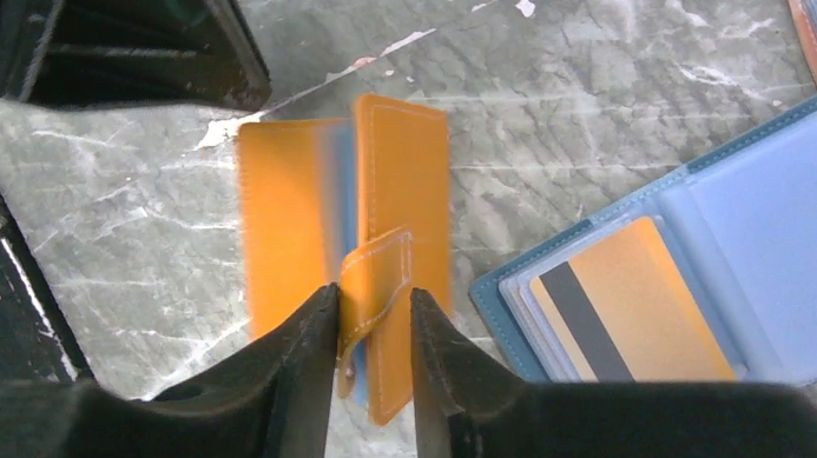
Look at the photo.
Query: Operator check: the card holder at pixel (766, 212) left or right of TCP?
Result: right
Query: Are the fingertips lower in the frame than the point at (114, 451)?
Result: no
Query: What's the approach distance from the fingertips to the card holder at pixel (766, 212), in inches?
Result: approximately 1.9 inches
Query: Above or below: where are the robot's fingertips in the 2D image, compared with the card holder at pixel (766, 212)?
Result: below
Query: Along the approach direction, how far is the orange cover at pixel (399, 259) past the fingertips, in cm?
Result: approximately 1.6 centimeters
